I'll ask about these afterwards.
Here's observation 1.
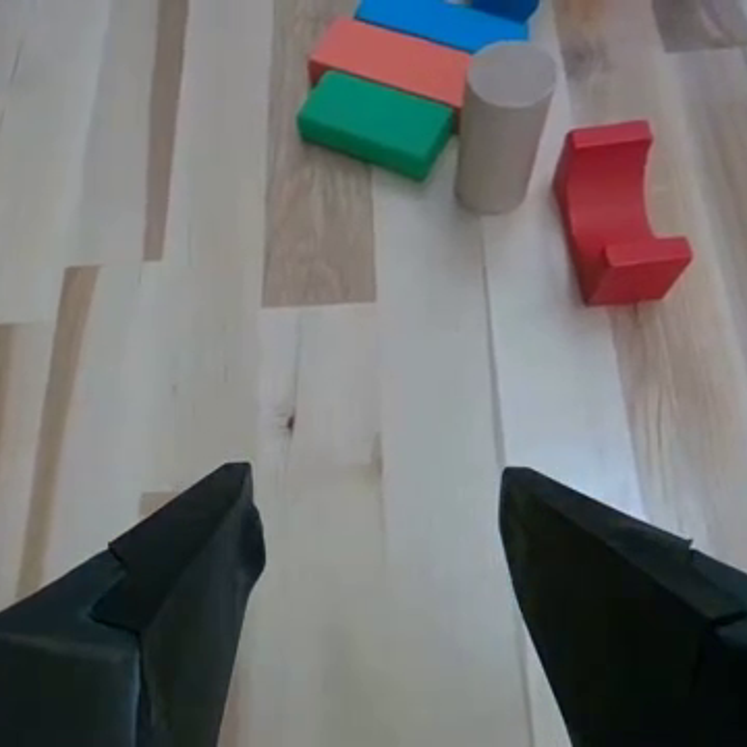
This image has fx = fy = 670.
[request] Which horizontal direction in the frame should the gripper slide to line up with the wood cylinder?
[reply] right
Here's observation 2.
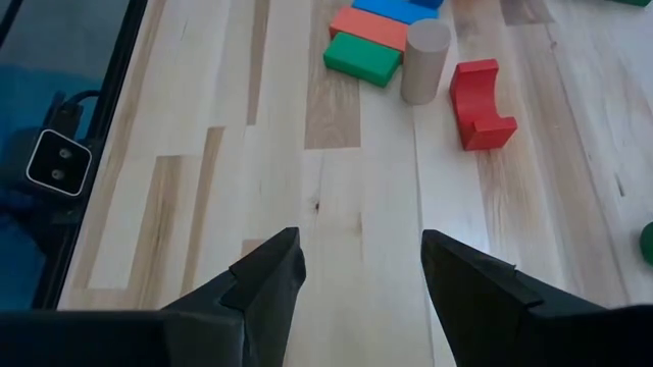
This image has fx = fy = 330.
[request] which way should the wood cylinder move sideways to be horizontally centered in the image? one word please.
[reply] left
